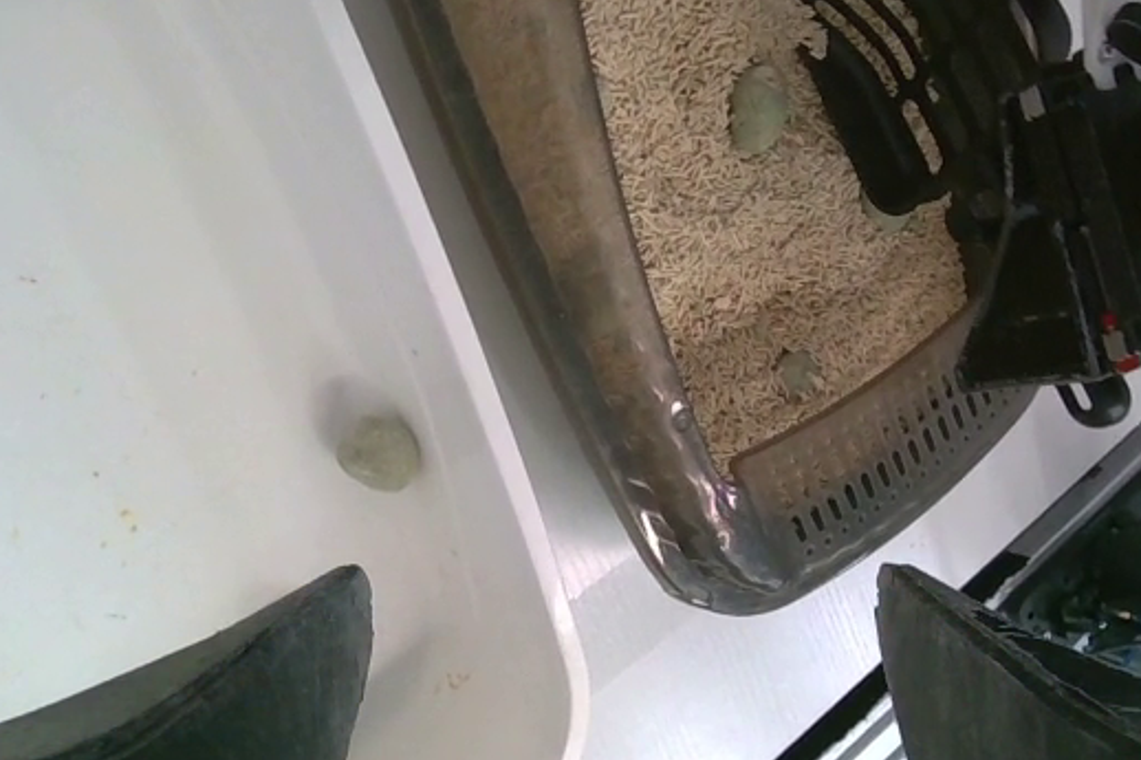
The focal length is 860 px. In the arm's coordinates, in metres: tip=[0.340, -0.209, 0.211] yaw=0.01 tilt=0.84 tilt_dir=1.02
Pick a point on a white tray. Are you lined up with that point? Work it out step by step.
White tray: pixel (183, 263)
Where the gripper would land if lowered straight down: (368, 451)
Gap right in the image ≈ -0.050 m
Gap up in the image ≈ 0.064 m
Image right, in the arm's axes = (cos(yaw), sin(yaw)) = (cos(0.01), sin(0.01)) = (1.000, 0.010)
Image up, in the arm's axes = (-sin(yaw), cos(yaw)) = (-0.010, 1.000)
Move = gap right * image right + gap up * image up = -0.050 * (1.000, 0.010) + 0.064 * (-0.010, 1.000) = (-0.051, 0.064) m
New position = tip + move = (0.340, -0.209) + (-0.051, 0.064) = (0.289, -0.145) m
Distance to move = sqrt((-0.051)^2 + 0.064^2) = 0.082 m
Lined up (within 0.02 m)? 0.082 >= 0.02, so no
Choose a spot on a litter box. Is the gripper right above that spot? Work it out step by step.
Litter box: pixel (747, 534)
Where the gripper would land if lowered straight down: (368, 451)
Gap right in the image ≈ 0.123 m
Gap up in the image ≈ -0.035 m
Image right, in the arm's axes = (cos(yaw), sin(yaw)) = (cos(0.01), sin(0.01)) = (1.000, 0.010)
Image up, in the arm's axes = (-sin(yaw), cos(yaw)) = (-0.010, 1.000)
Move = gap right * image right + gap up * image up = 0.123 * (1.000, 0.010) + (-0.035) * (-0.010, 1.000) = (0.123, -0.034) m
New position = tip + move = (0.340, -0.209) + (0.123, -0.034) = (0.463, -0.243) m
Distance to move = sqrt(0.123^2 + (-0.034)^2) = 0.128 m
Lined up (within 0.02 m)? 0.128 >= 0.02, so no
